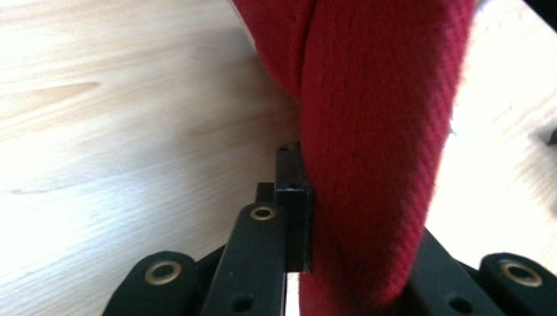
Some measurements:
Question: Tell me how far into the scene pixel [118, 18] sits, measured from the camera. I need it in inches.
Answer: About 8.2 inches

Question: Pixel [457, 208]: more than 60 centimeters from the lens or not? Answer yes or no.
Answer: No

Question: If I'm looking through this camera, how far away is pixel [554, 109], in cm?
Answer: About 32.6 centimeters

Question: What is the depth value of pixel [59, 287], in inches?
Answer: About 5.3 inches

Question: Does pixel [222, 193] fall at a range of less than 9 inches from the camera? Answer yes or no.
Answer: Yes

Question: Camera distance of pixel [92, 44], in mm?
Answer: About 194 millimeters

